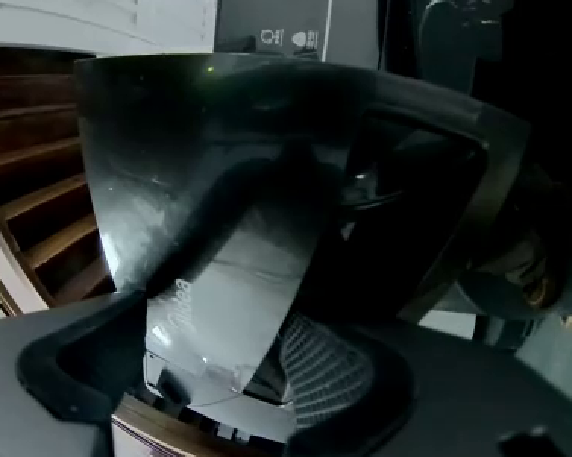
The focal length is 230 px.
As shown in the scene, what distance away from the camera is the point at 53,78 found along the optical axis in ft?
2.568

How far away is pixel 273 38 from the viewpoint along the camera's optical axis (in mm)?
139

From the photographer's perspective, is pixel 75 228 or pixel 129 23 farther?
pixel 129 23

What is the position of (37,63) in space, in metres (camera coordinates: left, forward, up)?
(1.614, 0.670, 1.080)

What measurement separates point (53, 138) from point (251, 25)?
1657 mm

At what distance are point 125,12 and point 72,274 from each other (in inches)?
96.98

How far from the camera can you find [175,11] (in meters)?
1.893

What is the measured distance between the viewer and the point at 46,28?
1.767 feet

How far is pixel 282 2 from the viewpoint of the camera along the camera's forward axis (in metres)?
0.124

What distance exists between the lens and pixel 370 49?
142 mm

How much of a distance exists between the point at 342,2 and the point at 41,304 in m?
1.447

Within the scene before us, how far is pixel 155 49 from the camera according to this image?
1.655 metres

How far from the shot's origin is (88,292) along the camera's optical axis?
0.948 meters

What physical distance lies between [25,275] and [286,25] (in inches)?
52.10

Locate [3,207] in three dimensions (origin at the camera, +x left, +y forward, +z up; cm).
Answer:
(134.7, 57.9, 2.3)

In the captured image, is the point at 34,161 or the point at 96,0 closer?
the point at 34,161

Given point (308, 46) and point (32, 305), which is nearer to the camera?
point (308, 46)

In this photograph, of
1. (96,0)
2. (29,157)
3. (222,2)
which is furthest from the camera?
(96,0)

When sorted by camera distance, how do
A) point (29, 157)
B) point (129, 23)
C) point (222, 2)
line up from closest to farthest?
1. point (222, 2)
2. point (29, 157)
3. point (129, 23)

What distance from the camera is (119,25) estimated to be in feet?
3.591

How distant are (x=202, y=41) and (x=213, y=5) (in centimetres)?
65.2

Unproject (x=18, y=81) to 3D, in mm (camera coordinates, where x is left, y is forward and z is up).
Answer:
(1510, 551, 816)

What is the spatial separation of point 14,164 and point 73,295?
2.576 feet
